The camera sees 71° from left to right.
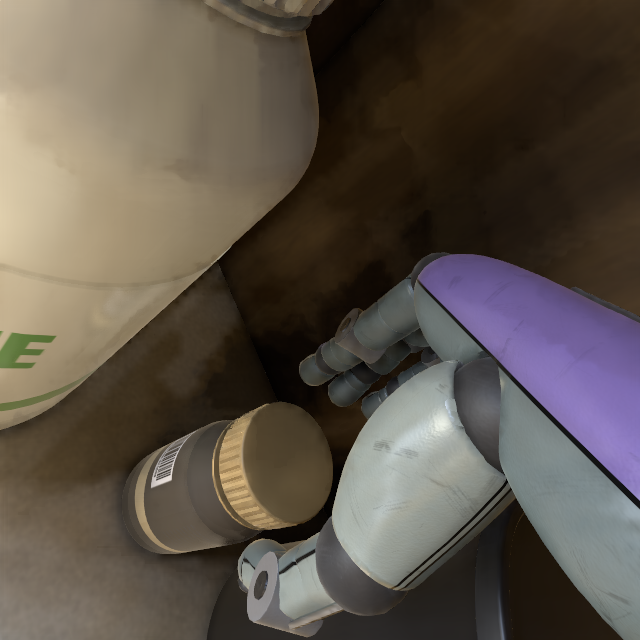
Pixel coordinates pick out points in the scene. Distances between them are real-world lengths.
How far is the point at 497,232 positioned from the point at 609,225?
0.05 meters

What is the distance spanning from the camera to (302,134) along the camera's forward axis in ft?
0.36

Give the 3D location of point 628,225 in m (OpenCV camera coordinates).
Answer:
(0.128, -0.039, 0.185)

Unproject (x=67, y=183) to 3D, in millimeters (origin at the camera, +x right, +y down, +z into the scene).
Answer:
(-42, -23, 74)

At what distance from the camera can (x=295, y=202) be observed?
291 millimetres

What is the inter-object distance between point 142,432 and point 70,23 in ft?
0.73

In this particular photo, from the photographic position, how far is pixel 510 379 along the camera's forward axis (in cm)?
7.4

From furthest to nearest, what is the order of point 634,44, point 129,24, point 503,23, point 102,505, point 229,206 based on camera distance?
point 102,505, point 503,23, point 634,44, point 229,206, point 129,24

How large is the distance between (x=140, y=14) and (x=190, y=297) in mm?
253

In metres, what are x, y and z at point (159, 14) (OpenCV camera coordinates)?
(-0.026, -0.050, 0.072)

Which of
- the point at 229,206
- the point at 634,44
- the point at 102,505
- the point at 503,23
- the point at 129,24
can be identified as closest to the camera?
the point at 129,24

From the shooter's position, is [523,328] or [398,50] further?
[398,50]

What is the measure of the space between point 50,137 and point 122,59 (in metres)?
0.02

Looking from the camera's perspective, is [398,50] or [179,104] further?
[398,50]

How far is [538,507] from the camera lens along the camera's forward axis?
0.06m

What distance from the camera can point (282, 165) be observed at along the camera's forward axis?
10.2 cm

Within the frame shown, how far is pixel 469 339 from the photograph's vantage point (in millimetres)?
90

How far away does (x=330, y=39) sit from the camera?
0.24 m

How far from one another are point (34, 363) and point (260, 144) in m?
0.10

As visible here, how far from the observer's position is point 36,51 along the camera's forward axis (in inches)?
2.53

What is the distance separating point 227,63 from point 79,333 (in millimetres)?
85

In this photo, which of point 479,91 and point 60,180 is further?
point 479,91

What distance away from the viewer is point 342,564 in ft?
0.30
